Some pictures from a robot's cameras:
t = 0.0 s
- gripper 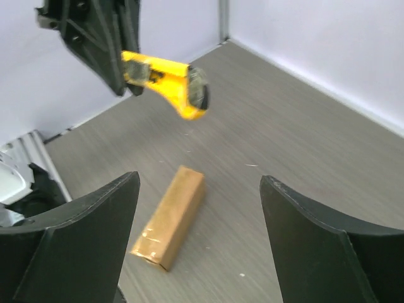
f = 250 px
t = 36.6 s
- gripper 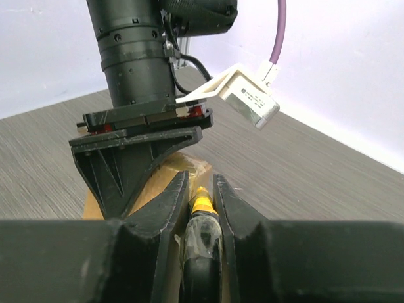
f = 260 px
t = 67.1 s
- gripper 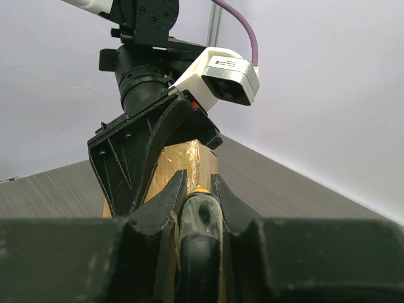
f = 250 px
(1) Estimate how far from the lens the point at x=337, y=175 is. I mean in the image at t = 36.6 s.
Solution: It's roughly 53.1 centimetres from the lens.
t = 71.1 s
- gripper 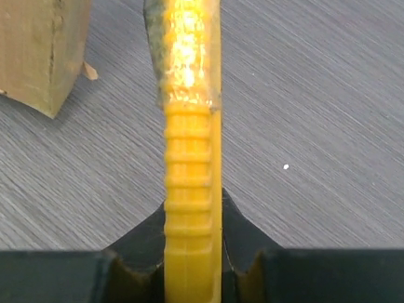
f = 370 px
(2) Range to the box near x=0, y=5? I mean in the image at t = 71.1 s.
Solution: It's about 19.8 centimetres away.
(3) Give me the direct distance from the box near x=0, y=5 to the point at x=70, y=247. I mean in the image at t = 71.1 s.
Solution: I'd say 15.1 centimetres.
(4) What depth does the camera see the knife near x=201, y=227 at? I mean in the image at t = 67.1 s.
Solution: 8.3 centimetres.
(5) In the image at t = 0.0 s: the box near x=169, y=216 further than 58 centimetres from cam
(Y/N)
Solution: N
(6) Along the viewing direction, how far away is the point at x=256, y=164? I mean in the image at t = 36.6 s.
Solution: Approximately 51.7 centimetres.
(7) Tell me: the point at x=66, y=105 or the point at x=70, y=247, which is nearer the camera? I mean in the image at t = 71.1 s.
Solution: The point at x=70, y=247 is closer to the camera.
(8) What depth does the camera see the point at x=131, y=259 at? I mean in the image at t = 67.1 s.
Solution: Roughly 4.3 centimetres.
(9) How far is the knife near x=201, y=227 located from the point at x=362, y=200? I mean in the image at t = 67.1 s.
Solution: roughly 73.6 centimetres
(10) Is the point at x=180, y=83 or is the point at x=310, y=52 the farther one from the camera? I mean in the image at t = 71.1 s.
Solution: It's the point at x=310, y=52.
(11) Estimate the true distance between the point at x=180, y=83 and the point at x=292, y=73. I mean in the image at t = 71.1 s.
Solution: About 30.4 centimetres apart.
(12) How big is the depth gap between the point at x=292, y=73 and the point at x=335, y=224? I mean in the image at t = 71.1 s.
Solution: Depth difference is 6.5 centimetres.
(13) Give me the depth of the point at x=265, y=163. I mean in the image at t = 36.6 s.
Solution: Depth: 52.4 centimetres.
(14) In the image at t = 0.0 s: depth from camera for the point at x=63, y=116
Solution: Around 74.3 centimetres.
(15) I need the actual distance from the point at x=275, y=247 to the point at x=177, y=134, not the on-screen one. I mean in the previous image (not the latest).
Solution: Approximately 20.0 centimetres.
